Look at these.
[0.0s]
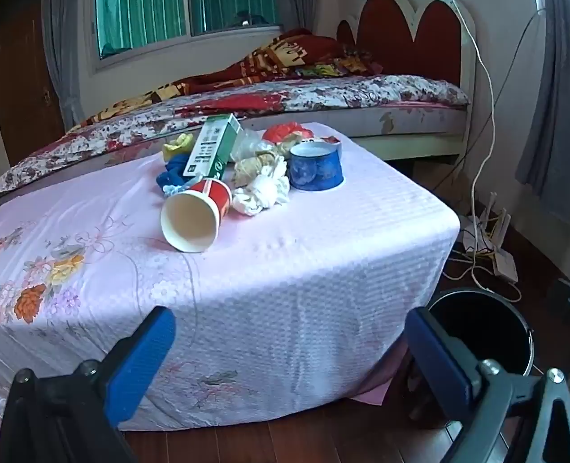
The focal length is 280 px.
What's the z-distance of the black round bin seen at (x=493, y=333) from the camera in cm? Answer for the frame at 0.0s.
41.8 centimeters

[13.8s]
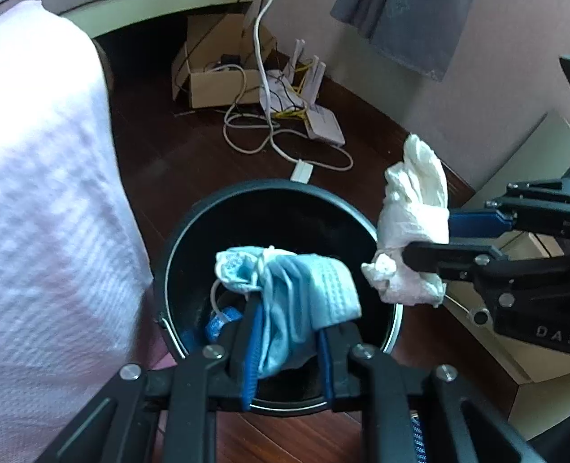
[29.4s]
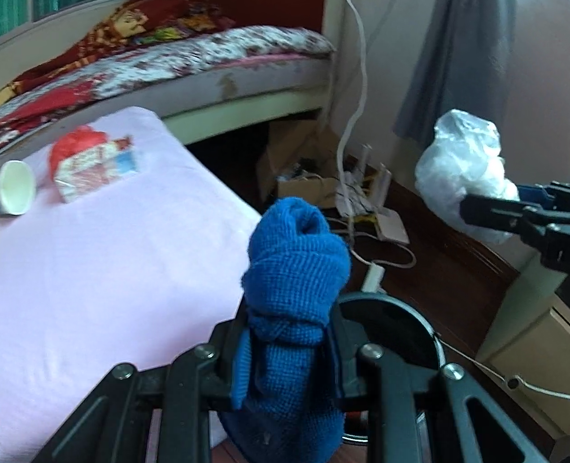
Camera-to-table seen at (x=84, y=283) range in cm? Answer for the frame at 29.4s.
18.4 centimeters

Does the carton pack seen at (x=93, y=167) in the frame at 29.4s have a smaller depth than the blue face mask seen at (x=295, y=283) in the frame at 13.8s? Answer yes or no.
no

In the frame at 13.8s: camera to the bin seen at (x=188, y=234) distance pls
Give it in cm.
26.4 centimeters

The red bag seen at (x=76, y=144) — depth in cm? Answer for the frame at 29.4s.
27.9 centimeters

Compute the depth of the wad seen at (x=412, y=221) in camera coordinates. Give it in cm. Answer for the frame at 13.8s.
13.4 centimeters

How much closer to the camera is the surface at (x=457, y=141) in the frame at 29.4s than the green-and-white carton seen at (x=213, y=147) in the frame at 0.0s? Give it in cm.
28.7 centimeters

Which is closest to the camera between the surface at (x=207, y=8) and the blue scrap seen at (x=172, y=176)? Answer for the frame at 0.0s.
the blue scrap seen at (x=172, y=176)

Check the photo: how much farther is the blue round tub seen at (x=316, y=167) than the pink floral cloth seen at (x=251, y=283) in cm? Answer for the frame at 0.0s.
10.2 centimeters

